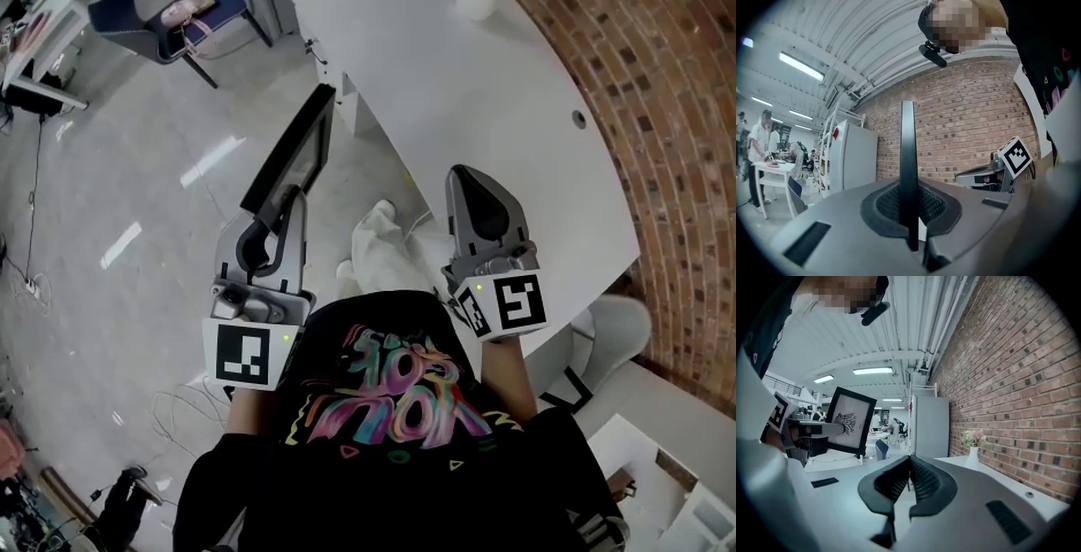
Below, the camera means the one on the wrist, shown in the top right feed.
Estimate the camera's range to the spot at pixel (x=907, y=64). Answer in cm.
Approximately 113.1cm.
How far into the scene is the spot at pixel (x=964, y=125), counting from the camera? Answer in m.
Approximately 0.795m.
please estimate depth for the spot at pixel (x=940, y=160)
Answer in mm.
Approximately 848mm.
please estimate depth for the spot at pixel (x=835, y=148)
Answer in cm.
Approximately 85.4cm.
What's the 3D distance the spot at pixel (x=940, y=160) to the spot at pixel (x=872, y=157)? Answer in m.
Approximately 0.975m.
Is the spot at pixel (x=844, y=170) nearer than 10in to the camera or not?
No.
